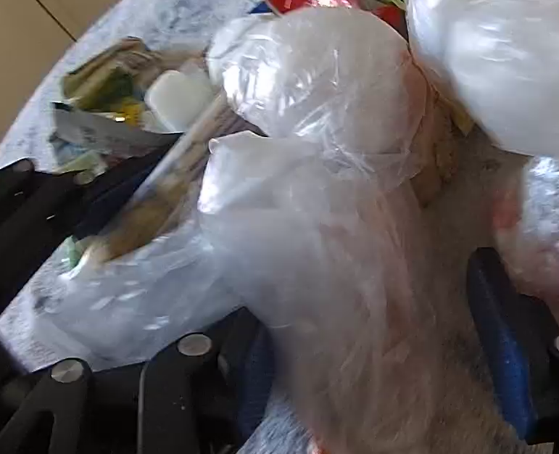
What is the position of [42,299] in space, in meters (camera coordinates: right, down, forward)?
(-0.125, 0.042, 0.209)

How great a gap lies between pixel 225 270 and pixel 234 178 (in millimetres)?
20

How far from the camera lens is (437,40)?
3.43 inches

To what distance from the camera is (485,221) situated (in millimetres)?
123

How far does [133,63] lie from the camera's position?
0.718 ft

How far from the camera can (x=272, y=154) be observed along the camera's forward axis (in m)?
0.091

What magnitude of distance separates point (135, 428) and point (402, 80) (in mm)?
95

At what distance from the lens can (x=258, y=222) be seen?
0.294 feet

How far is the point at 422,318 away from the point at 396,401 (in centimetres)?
2.4

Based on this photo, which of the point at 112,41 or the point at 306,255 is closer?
the point at 306,255

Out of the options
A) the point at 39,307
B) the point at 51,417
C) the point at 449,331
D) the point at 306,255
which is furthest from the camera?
the point at 39,307

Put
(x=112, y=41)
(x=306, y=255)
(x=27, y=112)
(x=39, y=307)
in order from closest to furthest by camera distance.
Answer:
(x=306, y=255)
(x=39, y=307)
(x=112, y=41)
(x=27, y=112)

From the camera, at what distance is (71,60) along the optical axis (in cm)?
30.2

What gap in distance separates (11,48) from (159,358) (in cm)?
128.9

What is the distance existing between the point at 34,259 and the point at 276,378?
8.2cm

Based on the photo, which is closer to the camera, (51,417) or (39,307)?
(51,417)

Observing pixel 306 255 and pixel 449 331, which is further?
pixel 449 331

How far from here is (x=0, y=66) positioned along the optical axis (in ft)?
3.285

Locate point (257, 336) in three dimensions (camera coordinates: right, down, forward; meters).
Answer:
(-0.005, 0.023, 0.094)

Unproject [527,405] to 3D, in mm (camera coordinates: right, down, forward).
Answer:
(40, 33, 65)

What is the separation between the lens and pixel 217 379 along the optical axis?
0.083 m

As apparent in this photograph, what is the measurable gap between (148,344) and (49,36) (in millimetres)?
1320

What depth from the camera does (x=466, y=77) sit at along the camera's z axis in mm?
83
